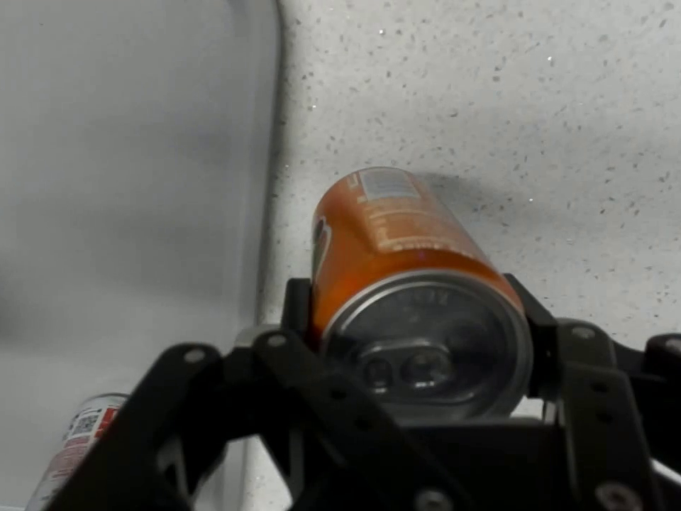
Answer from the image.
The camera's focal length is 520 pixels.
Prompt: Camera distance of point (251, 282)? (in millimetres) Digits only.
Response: 268

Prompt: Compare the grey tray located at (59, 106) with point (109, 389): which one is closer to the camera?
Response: grey tray located at (59, 106)

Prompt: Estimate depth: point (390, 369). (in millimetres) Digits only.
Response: 139

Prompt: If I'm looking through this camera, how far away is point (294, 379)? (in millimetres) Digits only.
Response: 102

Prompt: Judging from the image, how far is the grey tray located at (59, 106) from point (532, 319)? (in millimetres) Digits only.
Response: 224

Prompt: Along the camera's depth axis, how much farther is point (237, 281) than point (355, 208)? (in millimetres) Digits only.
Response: 102

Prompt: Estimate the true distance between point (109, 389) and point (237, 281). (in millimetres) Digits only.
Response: 123

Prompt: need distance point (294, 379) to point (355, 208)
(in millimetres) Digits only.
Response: 79

